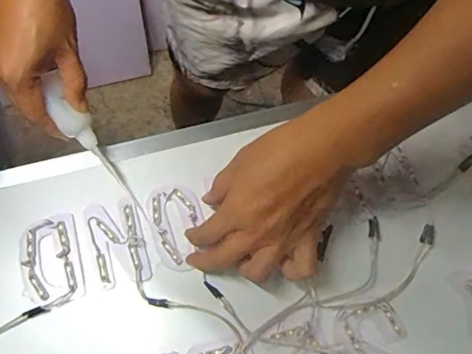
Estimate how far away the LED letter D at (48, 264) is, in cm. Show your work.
Endpoints: (42, 219), (56, 297)
Actual size ≈ 7.6 cm
Apparent size = √((56 - 42)² + (297 - 219)²) = 79 px
Focal length ≈ 440 px
Distance from the camera = focal length × actual size / apparent size = 440 × 7.6 / 79 = 42.3 cm
